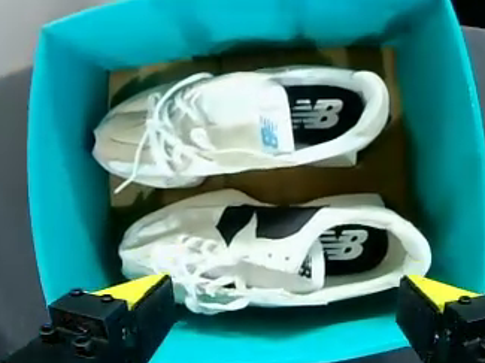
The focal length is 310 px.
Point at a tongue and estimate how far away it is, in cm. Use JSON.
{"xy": [243, 106], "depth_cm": 23.8}
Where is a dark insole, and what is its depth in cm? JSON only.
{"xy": [327, 111], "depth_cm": 28.7}
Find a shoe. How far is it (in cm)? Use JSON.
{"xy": [233, 251], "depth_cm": 23.9}
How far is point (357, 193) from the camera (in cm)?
34.5
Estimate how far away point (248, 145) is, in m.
0.24
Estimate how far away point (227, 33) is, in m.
0.29
